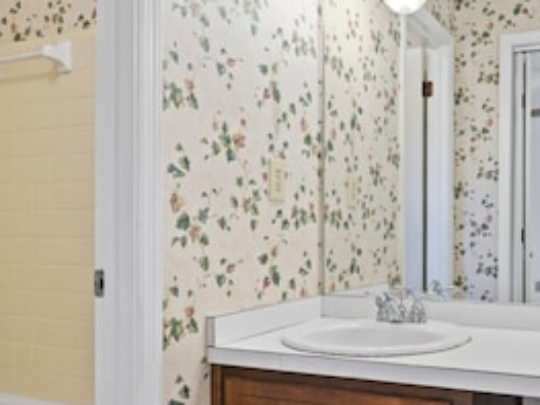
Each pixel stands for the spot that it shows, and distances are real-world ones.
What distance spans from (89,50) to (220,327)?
64.5 inches

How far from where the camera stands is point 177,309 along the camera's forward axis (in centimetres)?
154

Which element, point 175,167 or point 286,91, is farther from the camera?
point 286,91

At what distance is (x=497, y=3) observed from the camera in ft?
5.88

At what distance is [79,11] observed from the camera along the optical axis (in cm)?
286

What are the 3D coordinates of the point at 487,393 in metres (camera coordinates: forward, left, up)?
(1.26, -0.48, -0.42)

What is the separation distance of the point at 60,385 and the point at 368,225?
5.26 feet

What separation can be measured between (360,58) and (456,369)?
3.84ft

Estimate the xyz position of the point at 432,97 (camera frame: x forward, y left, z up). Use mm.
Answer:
(1927, -529, 341)

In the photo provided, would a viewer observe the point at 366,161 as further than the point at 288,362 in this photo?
Yes

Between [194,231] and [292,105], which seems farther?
[292,105]

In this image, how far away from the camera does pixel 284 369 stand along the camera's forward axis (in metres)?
1.49

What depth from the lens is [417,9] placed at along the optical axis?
1.93 metres

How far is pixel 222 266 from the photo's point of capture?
167 cm

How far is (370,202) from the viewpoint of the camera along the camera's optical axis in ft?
6.65

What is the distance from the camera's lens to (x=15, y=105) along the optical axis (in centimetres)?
304

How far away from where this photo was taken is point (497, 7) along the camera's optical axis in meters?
1.79

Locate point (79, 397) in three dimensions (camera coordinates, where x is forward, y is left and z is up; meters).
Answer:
(2.77, 0.77, -0.83)

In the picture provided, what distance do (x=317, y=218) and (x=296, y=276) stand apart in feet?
0.73

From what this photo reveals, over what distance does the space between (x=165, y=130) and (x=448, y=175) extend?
88 centimetres

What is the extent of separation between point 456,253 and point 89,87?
68.0 inches
